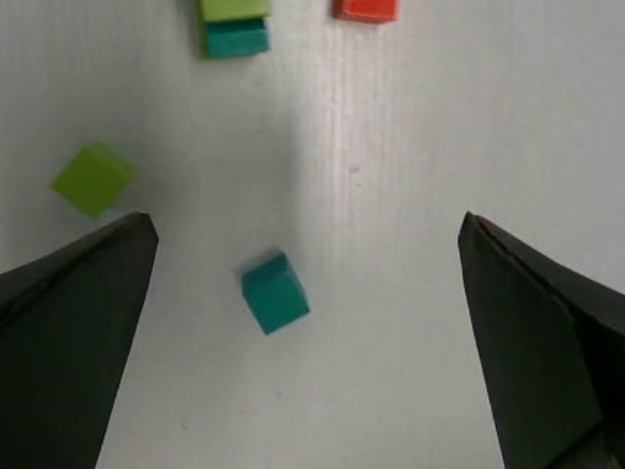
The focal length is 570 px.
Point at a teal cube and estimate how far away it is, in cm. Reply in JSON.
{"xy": [276, 294], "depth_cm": 27.4}
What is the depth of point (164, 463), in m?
0.303
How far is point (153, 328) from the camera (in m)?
0.291
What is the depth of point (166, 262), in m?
0.286
